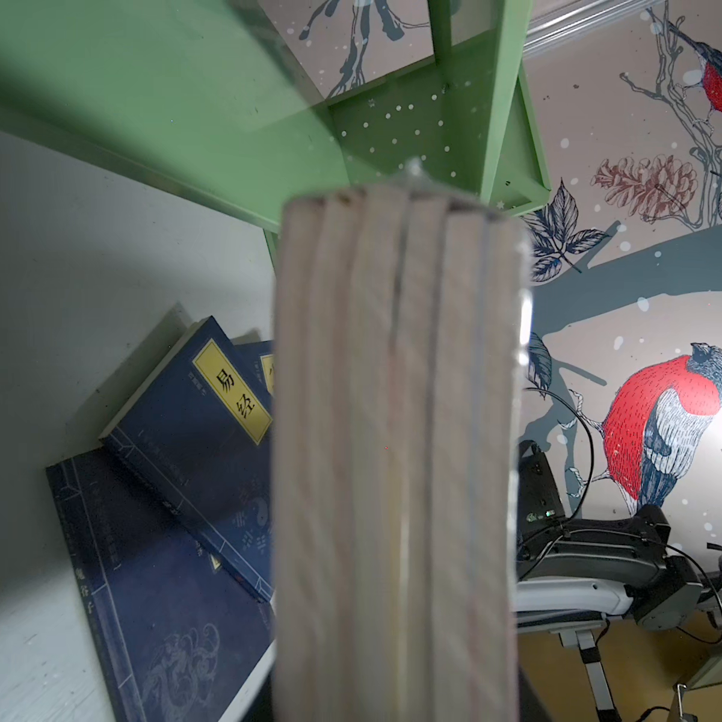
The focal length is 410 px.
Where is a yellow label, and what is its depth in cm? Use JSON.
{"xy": [210, 362], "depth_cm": 32.9}
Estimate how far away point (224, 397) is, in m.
0.336
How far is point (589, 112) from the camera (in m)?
0.748
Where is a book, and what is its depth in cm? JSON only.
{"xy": [182, 635], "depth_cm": 26.1}
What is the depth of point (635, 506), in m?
0.773
